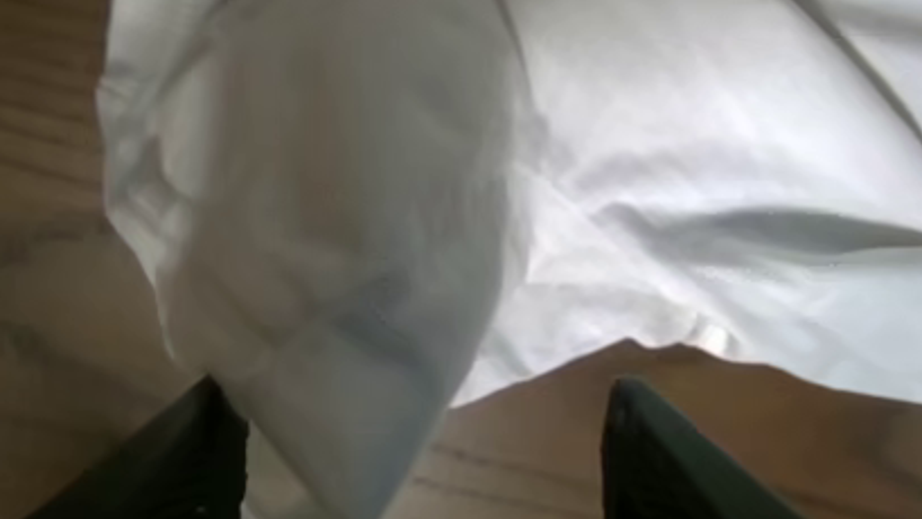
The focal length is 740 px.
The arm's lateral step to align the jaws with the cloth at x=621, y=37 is 5.6 centimetres to the right.
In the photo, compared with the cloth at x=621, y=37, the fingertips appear lower.
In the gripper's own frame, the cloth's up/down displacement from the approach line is 1.4 centimetres up.
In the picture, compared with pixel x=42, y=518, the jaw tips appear higher.
